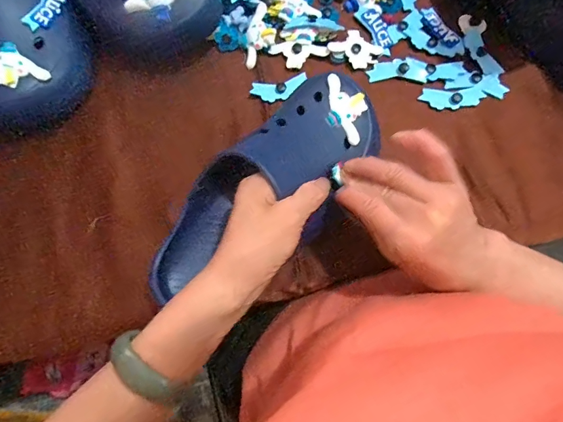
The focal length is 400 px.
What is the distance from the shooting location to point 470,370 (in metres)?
0.21

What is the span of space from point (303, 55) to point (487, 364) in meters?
0.34

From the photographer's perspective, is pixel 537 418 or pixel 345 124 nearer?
pixel 537 418

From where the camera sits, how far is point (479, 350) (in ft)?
0.73

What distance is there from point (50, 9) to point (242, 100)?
20.4 centimetres

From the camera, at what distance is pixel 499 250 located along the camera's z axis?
0.981ft

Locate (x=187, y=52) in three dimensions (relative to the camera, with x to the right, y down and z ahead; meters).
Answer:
(-0.102, -0.170, 0.431)

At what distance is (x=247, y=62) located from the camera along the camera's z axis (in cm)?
42.9

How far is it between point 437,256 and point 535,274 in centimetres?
8.7

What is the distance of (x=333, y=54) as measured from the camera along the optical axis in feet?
1.39

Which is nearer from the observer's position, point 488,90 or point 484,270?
point 484,270

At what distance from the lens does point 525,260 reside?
0.30m

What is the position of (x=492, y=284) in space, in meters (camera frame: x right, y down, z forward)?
(0.150, 0.052, 0.284)

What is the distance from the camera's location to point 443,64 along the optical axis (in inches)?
16.49

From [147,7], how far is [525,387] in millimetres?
406

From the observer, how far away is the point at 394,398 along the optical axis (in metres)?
0.20

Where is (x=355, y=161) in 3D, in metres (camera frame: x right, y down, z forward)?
(0.059, -0.039, 0.318)

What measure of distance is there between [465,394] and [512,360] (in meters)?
0.04

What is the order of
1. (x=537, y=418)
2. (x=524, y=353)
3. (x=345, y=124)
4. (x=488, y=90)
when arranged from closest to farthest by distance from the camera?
(x=537, y=418) → (x=524, y=353) → (x=345, y=124) → (x=488, y=90)

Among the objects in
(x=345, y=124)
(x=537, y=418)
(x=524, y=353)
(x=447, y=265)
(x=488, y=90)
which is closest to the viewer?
(x=537, y=418)

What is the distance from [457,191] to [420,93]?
0.595 ft

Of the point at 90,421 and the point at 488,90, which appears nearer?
the point at 90,421

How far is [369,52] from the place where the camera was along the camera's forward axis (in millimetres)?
428
